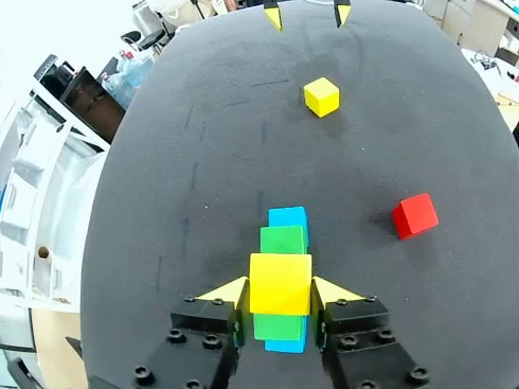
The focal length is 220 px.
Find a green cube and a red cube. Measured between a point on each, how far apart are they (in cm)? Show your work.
Green cube: at (276, 239), depth ≈ 14.9 cm
Red cube: at (413, 216), depth ≈ 16.4 cm
Gap across the image ≈ 11.5 cm
Depth gap = 16.4 - 14.9 = 1.5 cm
Total distance = √(gap across the image² + depth gap²) = √(11.5² + 1.5²) = 11.6 cm
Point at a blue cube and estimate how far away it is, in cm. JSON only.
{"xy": [291, 216], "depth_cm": 18.2}
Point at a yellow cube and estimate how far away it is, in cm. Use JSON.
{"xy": [280, 276], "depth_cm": 10.6}
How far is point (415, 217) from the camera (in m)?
0.16
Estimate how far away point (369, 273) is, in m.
0.18
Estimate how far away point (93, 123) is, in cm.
110.4
